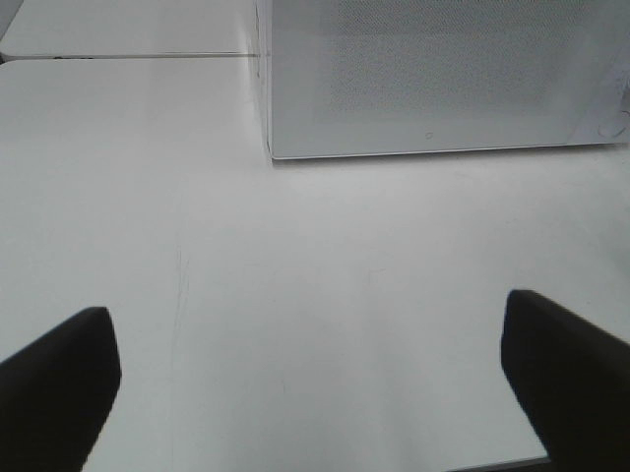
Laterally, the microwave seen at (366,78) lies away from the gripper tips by 5.7 cm to the right.
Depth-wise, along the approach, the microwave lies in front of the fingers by 38.0 cm.
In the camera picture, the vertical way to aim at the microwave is up.
